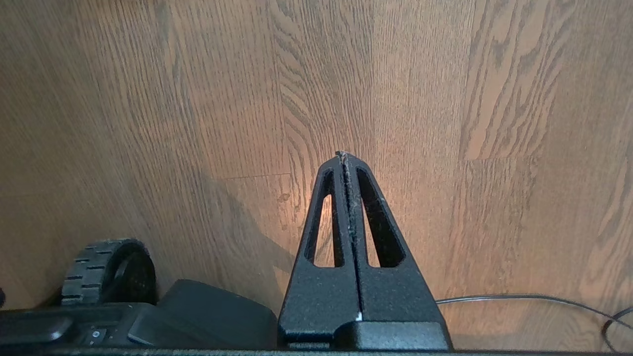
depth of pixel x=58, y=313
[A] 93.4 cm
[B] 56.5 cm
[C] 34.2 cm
[C]

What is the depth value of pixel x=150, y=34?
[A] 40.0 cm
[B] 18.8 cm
[A]

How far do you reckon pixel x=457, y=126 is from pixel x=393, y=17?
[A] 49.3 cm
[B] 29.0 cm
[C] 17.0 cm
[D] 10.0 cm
[C]

